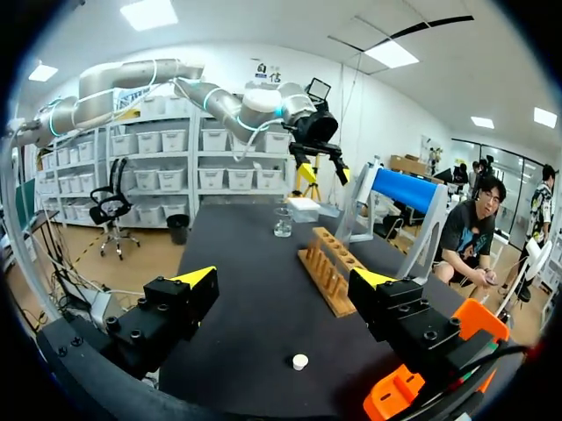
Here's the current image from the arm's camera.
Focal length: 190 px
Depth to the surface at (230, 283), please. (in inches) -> ~14.8 inches.
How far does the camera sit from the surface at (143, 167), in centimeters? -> ~185.1 centimeters.
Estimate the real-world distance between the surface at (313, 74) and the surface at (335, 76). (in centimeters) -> ~39.4 centimeters.
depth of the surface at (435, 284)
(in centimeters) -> ~35.8 centimeters.
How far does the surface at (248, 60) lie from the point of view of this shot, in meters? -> ~1.959 meters.
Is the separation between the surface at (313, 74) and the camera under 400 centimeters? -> Yes.
